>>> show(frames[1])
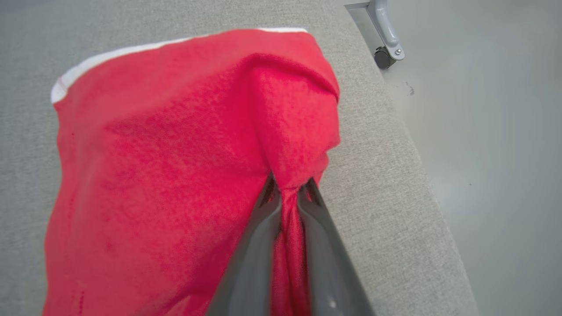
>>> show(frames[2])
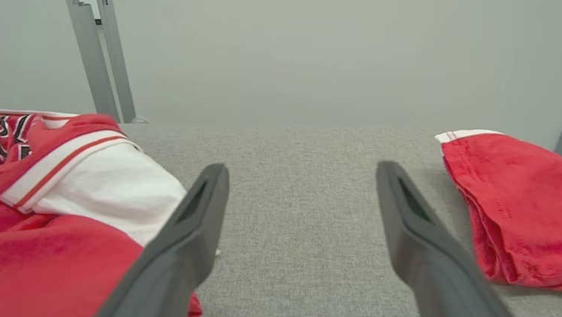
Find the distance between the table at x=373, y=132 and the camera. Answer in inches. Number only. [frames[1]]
7

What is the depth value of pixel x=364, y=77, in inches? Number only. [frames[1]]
8

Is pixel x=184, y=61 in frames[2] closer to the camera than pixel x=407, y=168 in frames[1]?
no

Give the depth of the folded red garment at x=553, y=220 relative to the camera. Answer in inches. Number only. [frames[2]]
11

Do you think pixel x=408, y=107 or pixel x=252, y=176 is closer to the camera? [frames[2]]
pixel x=252, y=176

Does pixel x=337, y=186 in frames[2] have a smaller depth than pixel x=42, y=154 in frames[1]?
no

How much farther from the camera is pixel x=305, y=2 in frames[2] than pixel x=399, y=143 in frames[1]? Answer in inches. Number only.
19

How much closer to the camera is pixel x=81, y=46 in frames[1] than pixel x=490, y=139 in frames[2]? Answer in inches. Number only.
6

